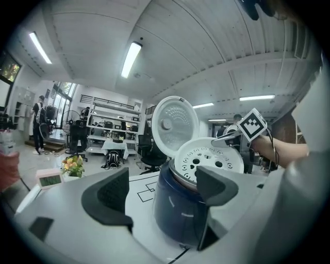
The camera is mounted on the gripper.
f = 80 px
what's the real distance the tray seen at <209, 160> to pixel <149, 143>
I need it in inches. That's roughly 95.9 in.
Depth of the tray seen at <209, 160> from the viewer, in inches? The camera is 10.1 in from the tray seen at <209, 160>.
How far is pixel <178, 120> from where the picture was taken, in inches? It's about 13.6 in away.
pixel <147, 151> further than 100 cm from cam Yep.
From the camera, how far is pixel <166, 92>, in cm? Maybe 316.6 cm.
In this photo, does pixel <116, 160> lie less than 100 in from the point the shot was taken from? Yep.
